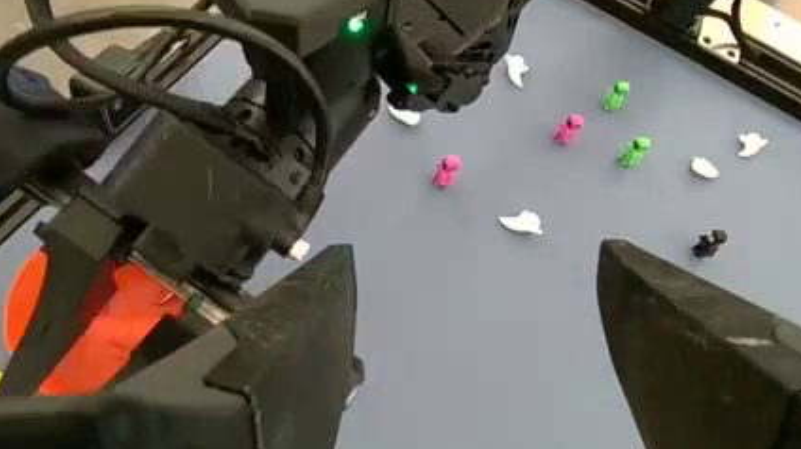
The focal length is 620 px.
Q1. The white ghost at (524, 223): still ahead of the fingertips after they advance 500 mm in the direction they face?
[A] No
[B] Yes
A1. [A] No

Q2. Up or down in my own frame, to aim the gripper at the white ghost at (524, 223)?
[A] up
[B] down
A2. [B] down

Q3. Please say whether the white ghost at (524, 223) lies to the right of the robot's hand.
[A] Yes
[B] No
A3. [A] Yes

